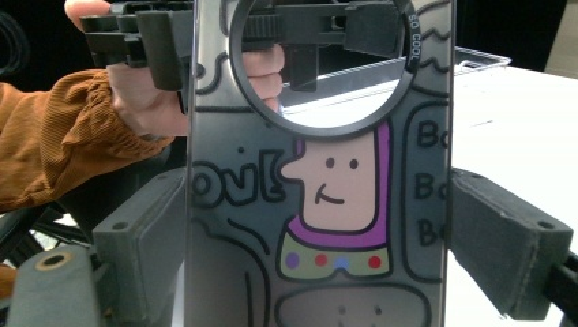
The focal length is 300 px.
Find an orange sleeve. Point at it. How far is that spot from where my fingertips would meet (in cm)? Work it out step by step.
Where the fingertips would meet: at (312, 180), depth ≈ 11.2 cm
Orange sleeve: at (68, 142), depth ≈ 24.2 cm
Forward = object depth − fingertip depth = 24.2 − 11.2 = 13.0 cm
Right of the fingertips ≈ -19.0 cm
Down from the fingertips ≈ -2.4 cm
Distance = √(forward² + right² + down²) = √(13.0² + (-19.0)² + (-2.4)²) = 23.1 cm
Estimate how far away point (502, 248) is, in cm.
6.7
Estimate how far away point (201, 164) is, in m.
0.077
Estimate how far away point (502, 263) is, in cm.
6.7
